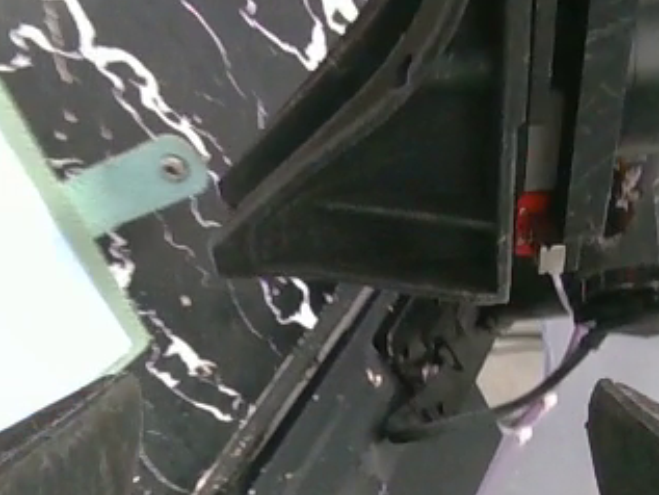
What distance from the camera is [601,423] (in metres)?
0.141

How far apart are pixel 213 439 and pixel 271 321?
0.058 meters

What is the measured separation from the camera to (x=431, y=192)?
0.663 ft

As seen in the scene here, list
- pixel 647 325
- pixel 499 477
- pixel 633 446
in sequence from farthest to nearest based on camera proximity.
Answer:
1. pixel 499 477
2. pixel 647 325
3. pixel 633 446

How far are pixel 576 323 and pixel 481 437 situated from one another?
9.2 cm

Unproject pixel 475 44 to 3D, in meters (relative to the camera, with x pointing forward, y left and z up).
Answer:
(0.175, -0.031, 0.043)

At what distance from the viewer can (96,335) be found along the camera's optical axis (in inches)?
10.60

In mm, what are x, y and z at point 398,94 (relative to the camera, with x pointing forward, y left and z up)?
(181, -15, 33)

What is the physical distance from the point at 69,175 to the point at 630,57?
7.42 inches

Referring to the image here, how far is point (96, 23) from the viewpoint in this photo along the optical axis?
30.4cm

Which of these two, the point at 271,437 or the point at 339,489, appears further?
the point at 339,489

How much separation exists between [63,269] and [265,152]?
3.04 inches

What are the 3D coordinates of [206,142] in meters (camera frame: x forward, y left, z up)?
(0.334, 0.049, 0.042)

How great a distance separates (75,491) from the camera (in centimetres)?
11.7

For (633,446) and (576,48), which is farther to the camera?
(576,48)

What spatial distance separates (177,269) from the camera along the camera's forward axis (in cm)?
31.3

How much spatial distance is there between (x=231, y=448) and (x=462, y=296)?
14.5cm

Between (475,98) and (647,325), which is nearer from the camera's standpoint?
(475,98)

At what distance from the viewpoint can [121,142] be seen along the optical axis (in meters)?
0.304

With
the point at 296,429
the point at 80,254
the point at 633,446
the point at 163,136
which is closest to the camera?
the point at 633,446

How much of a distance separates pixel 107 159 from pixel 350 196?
12.5cm

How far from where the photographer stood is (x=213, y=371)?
1.039 ft

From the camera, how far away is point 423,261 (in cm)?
21.5
